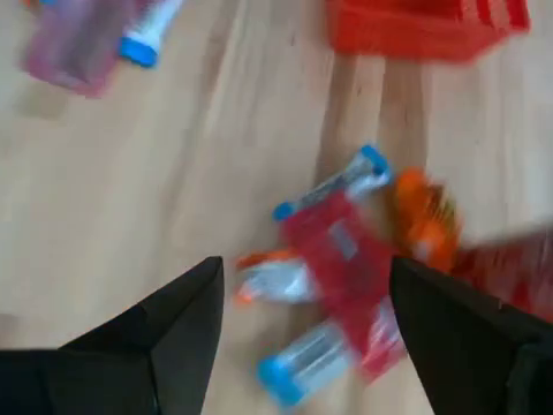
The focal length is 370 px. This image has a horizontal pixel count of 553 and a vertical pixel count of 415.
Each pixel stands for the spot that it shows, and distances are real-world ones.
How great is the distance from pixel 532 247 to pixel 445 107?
0.162m

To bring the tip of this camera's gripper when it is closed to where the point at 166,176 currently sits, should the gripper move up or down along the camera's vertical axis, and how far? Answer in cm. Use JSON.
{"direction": "up", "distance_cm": 4.0}

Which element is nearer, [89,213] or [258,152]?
[89,213]

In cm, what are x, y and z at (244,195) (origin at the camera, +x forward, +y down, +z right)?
(26.4, -0.9, -2.2)

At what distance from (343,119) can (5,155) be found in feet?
0.785

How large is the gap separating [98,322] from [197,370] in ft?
0.574

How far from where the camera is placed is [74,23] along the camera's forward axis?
267 millimetres

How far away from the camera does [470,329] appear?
6.9 cm

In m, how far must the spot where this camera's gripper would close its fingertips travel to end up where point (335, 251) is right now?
0.139

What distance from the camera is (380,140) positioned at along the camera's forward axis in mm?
295

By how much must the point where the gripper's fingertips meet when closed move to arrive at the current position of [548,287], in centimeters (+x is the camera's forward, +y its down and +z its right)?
(6.9, 2.0, 12.0)

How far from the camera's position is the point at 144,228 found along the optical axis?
0.246 m

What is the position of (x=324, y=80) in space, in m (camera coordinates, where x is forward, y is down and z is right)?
(0.301, -0.103, 0.039)

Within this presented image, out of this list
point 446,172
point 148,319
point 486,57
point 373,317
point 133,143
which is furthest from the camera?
point 486,57

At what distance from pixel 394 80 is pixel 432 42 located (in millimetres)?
39

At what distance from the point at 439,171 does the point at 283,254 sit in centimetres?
14.9

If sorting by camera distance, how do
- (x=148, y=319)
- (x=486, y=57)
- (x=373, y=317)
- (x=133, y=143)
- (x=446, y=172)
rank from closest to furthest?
(x=148, y=319)
(x=373, y=317)
(x=133, y=143)
(x=446, y=172)
(x=486, y=57)

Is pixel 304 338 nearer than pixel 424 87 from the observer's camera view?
Yes

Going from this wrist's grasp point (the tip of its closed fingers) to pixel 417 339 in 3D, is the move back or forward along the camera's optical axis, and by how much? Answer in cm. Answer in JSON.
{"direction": "back", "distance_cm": 2.1}

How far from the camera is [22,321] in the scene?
21.9 cm

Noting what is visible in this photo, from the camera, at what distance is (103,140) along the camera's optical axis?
0.842 ft

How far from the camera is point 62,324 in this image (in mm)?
222

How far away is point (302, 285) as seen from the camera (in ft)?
0.773

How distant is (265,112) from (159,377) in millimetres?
245

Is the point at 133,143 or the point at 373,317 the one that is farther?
the point at 133,143

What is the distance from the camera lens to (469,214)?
29.0 cm

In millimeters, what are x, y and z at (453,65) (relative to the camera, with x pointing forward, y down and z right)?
(329, -126, 157)
